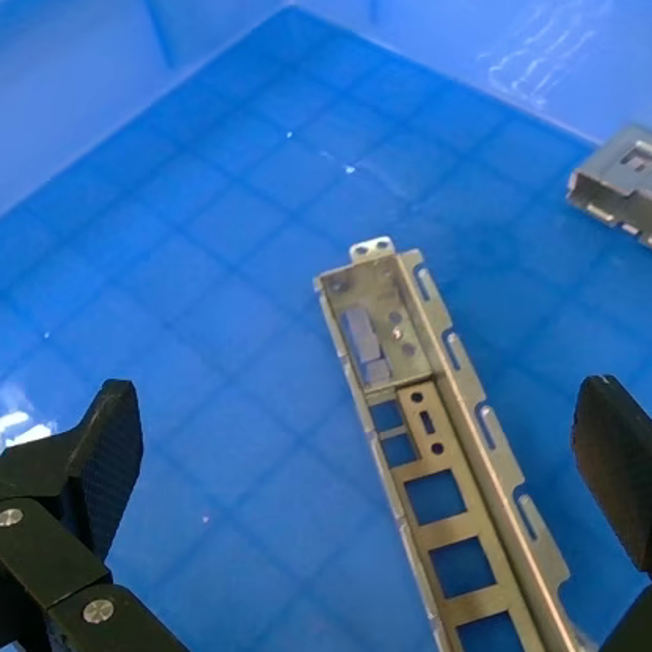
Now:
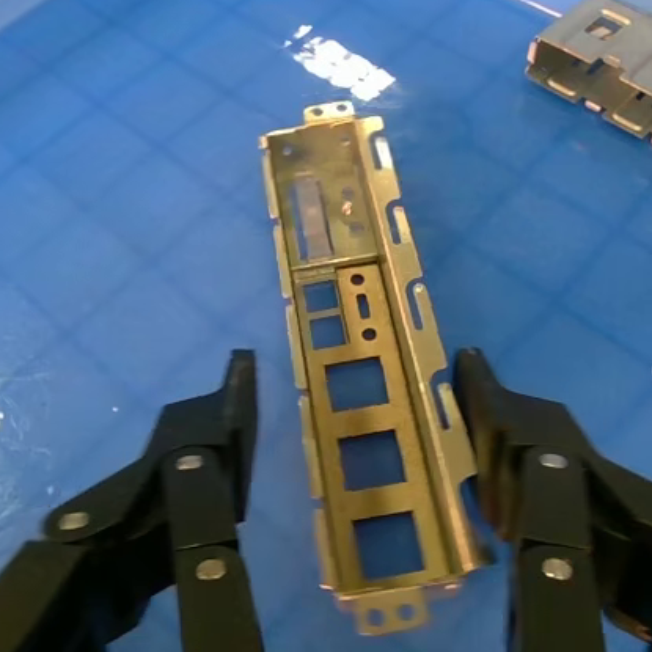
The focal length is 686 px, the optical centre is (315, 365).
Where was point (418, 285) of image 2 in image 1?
[485, 407]
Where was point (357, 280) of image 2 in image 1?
[417, 398]
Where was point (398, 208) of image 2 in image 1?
[452, 335]
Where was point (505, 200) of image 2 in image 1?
[551, 320]
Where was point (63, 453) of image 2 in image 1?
[159, 561]
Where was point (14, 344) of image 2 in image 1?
hidden
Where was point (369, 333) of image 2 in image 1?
[437, 448]
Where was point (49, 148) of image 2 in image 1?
[134, 269]
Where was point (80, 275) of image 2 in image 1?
[167, 391]
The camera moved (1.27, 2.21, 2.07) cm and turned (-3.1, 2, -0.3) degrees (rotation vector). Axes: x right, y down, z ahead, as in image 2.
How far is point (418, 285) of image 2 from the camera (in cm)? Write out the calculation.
Match in image 1: (485, 407)
Lens distortion: small
With the camera's turn undone = (485, 407) rotated by (3.1, -2, 0.3) degrees = (459, 370)
Disparity in y = 370 − 285 = 85 px
Pixels from centre = 370 − 365 = 5 px
Depth = (focal length × move down − pixels from centre × move ahead) ÷ disparity = (686 × 2.21 − 5 × 2.07) ÷ 85 = (1516.06 − 10.35) ÷ 85 = 1505.71 ÷ 85 = 17.7 cm
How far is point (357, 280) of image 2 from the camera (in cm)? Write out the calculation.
Match in image 1: (417, 398)
Lens distortion: small
With the camera's turn undone = (417, 398) rotated by (3.1, -2, 0.3) degrees = (392, 361)
Disparity in y = 361 − 280 = 81 px
Pixels from centre = 361 − 365 = -4 px
Depth = (focal length × move down − pixels from centre × move ahead) ÷ disparity = (686 × 2.21 − (-4) × 2.07) ÷ 81 = (1516.06 − (-8.28)) ÷ 81 = 1524.34 ÷ 81 = 18.8 cm
